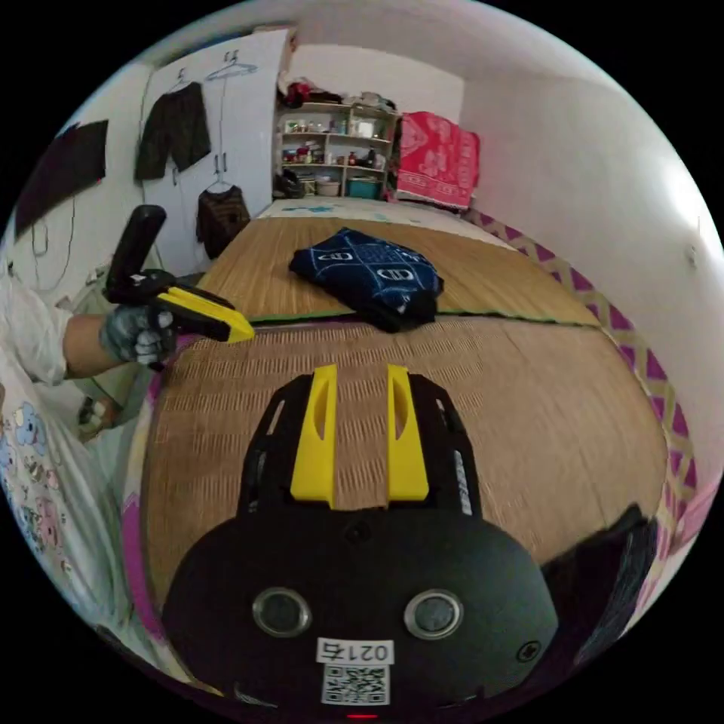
Ranking the point at x=228, y=440 and the point at x=449, y=191 by distance from the camera, which comes out farther? Use a full sentence.
Answer:
Out of the point at x=228, y=440 and the point at x=449, y=191, the one further from the camera is the point at x=449, y=191.
how far the point at x=219, y=512 from the point at x=350, y=340
No need to be exact. Use a full sentence.
Answer:
The straight-line distance between the point at x=219, y=512 and the point at x=350, y=340 is 33 cm.
How far apart, point to point, are the point at x=335, y=281 and the point at x=228, y=440? No need to be exact. Reply in plain English.
Answer:
Straight-line distance, the point at x=335, y=281 to the point at x=228, y=440: 38 cm.
Between the point at x=350, y=340 and the point at x=335, y=281, which is nearer the lens? Use a full sentence.
Answer:
Comparing how far the point at x=335, y=281 and the point at x=350, y=340 are from the camera, the nearer is the point at x=350, y=340.
